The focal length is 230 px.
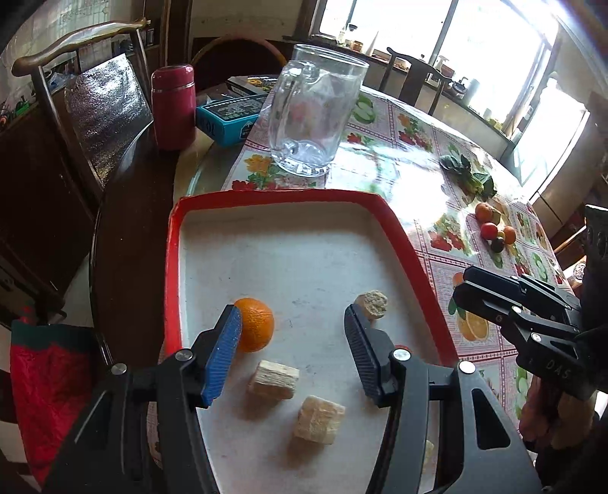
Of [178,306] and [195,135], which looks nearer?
[178,306]

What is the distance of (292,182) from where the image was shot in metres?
0.27

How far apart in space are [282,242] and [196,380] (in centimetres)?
15.1

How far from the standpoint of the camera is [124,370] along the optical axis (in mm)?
62

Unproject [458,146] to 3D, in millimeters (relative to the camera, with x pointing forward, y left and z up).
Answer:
(432, -417, 257)

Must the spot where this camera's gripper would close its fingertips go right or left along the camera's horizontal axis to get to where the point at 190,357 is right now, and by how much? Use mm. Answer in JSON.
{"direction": "left", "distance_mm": 37}

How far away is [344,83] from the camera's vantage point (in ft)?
0.61

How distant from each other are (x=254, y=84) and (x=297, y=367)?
20.88 inches

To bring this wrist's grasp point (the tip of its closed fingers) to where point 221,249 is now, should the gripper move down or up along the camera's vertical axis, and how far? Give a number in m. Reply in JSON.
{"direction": "up", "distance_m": 0.035}

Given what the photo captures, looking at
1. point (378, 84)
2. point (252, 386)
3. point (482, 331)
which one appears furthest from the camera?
point (378, 84)

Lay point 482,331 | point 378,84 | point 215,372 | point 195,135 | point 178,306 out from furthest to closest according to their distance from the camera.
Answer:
point 378,84, point 195,135, point 482,331, point 178,306, point 215,372

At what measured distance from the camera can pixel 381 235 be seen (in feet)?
0.76

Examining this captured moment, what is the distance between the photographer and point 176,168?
0.961 ft

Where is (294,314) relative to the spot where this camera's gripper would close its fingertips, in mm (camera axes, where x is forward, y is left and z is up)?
(43, -2, -15)

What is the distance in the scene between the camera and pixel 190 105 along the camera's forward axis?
0.903 ft

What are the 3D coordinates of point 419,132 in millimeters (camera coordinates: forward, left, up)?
(402, -273, 251)

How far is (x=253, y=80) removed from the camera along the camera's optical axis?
1.446ft

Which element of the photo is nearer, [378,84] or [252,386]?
[252,386]

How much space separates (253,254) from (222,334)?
10.8 cm

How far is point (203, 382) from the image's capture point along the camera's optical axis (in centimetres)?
6.7

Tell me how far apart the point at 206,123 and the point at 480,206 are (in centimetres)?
47.0

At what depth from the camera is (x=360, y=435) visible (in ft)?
0.41

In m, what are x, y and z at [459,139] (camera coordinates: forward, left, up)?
(0.445, -0.439, 0.286)

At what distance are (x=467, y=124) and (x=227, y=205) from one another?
1910 millimetres

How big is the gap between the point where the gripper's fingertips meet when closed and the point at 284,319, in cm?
4.4

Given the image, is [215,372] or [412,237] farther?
[412,237]

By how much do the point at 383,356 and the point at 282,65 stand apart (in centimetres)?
170.3
